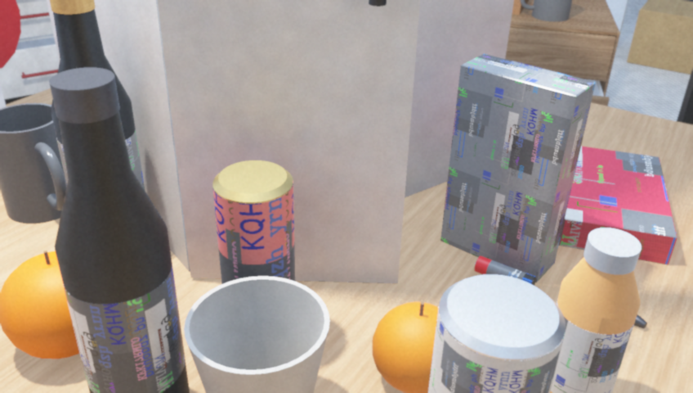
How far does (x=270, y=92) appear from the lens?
1.557 ft

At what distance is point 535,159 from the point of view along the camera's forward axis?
523mm

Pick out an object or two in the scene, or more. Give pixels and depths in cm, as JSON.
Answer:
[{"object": "battery", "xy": [501, 268], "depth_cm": 56.4}, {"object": "bottle", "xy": [597, 313], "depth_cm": 40.0}, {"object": "box", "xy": [513, 161], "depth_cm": 53.7}]

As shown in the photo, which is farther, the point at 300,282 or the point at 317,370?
the point at 300,282

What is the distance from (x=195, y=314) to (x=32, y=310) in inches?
4.59

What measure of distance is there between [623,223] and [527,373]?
0.31 metres

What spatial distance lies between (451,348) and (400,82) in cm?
20.2

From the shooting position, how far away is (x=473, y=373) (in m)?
0.34

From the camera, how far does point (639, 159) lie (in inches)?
27.76

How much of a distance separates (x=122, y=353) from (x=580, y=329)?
10.69 inches

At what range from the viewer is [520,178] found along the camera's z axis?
53.8cm

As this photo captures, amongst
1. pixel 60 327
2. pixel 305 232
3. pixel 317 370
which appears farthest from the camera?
pixel 305 232

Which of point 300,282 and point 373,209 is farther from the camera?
point 300,282

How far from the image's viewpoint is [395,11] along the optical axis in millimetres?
444

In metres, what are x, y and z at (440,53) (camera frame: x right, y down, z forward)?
(0.087, -0.132, 0.621)

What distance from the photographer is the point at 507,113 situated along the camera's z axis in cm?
52.3

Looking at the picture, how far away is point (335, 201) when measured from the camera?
52.0 cm

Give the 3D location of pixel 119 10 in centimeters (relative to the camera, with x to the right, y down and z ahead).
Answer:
(-17.6, -14.4, 52.0)
